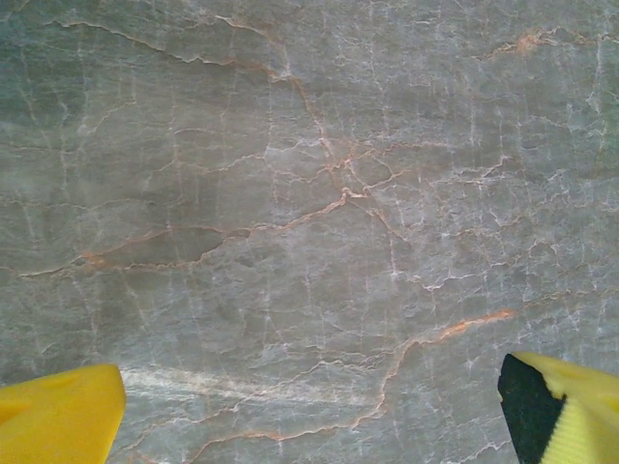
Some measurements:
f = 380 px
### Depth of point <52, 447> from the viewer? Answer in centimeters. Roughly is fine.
7

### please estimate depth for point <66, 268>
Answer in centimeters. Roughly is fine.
16

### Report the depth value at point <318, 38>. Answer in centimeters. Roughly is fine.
19

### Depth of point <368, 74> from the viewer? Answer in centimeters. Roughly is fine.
20

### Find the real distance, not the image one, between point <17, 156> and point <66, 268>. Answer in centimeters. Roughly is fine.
5

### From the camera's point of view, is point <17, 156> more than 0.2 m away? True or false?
false

